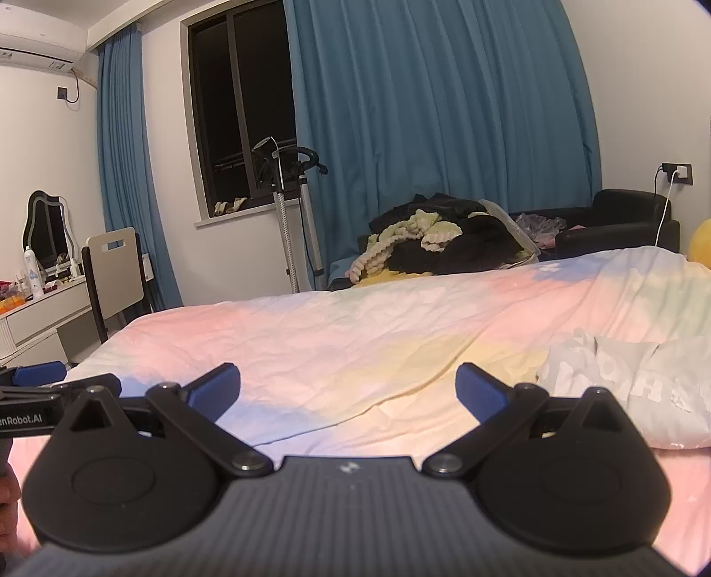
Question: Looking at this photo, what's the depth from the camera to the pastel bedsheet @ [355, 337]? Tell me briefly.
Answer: About 0.55 meters.

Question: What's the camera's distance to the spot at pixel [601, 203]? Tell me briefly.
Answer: 1.35 meters.

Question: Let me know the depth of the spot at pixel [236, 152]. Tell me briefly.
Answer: That's 1.80 meters.

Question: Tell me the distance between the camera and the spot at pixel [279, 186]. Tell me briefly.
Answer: Somewhere near 1.36 meters.

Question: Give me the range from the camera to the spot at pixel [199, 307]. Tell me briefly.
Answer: 0.75 meters from the camera.

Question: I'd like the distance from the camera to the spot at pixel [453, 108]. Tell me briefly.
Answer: Looks like 1.45 meters.

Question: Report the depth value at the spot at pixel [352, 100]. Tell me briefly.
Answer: About 1.48 meters.

